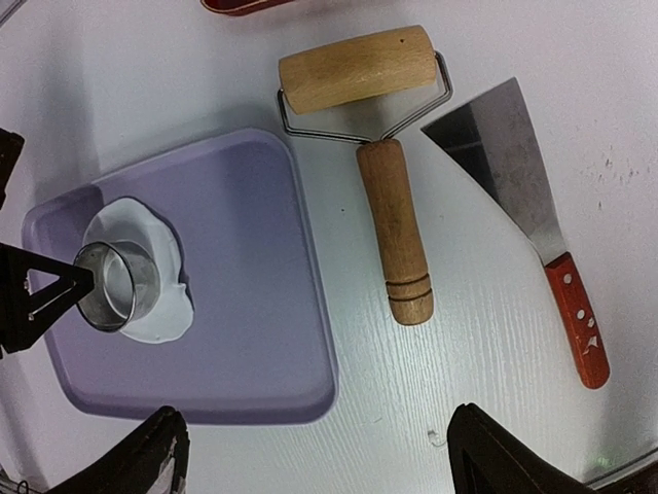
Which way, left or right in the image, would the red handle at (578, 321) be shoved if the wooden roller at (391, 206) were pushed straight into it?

right

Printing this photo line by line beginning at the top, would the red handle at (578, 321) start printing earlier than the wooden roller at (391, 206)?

no

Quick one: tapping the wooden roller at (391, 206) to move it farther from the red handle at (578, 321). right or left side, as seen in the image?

right

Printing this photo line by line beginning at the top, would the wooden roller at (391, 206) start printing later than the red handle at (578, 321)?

no

